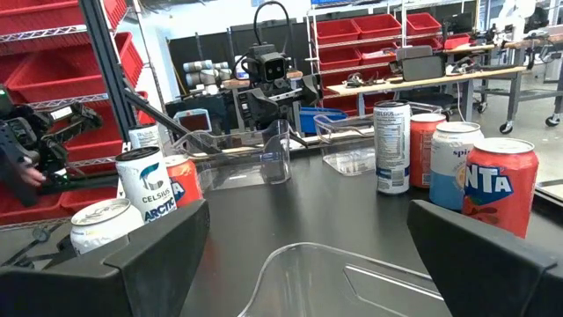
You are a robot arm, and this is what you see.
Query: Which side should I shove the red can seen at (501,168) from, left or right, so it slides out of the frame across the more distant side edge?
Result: Right.
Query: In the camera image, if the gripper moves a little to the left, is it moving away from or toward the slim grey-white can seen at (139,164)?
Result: Toward.
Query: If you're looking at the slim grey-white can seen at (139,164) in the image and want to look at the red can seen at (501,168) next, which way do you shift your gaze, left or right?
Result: Right.
